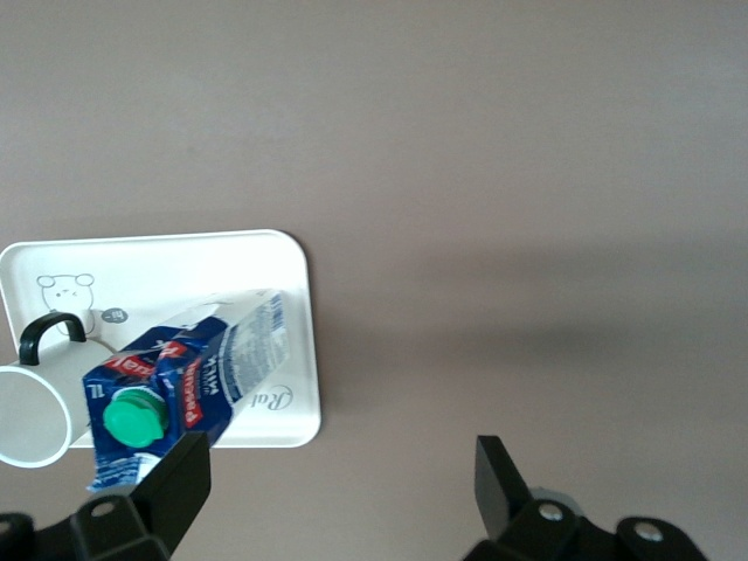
**Question:** Cropping away the half of the image with the cup, which half would be kept, left or right?
[a] right
[b] left
**Answer:** [a]

**Question:** Which image half, left or right, should the arm drop a lid in so it shares a side with the cup?
[a] left
[b] right
**Answer:** [a]

